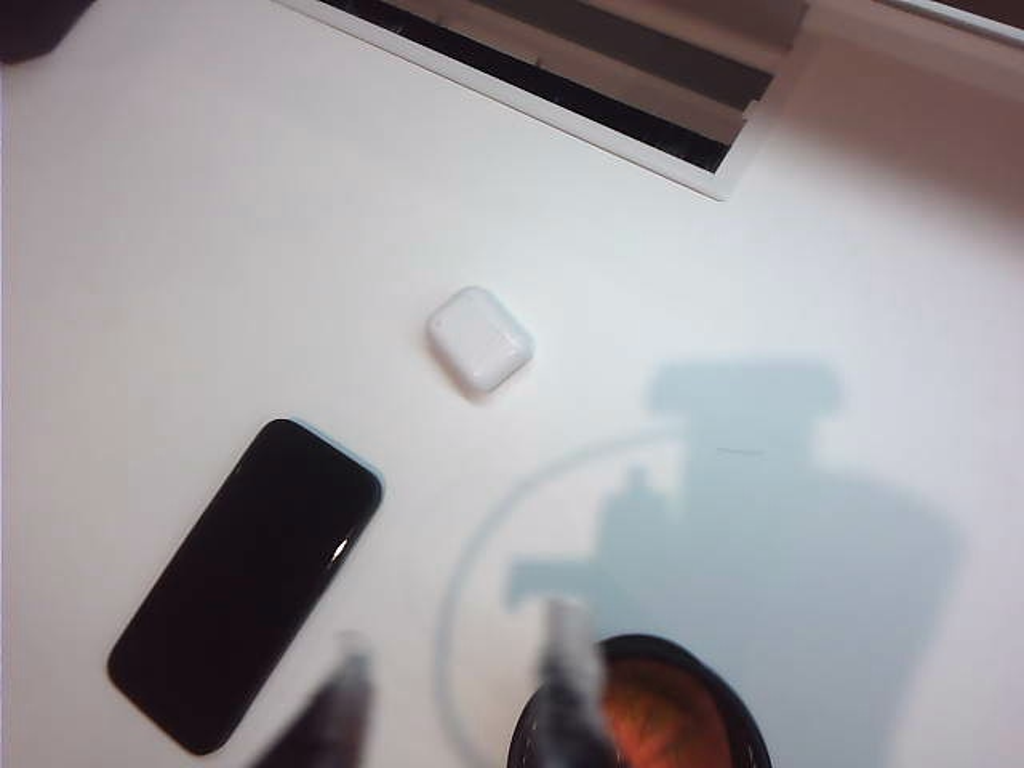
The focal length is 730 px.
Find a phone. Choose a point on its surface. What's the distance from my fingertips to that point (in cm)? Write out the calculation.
Where the fingertips would meet: at (453, 664), depth ~ 9.6 cm
Phone: at (208, 636), depth ~ 38.0 cm
Ahead = object depth - fingertip depth = 38.0 - 9.6 = 28.4 cm
Right of the fingertips ~ -15.4 cm
Down from the fingertips ~ 9.5 cm
Distance = sqrt(ahead**2 + right**2 + down**2) = sqrt(28.4**2 + (-15.4)**2 + 9.5**2) = 33.7 cm
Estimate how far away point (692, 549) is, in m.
0.362
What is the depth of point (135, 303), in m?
0.462
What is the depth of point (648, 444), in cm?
38.1
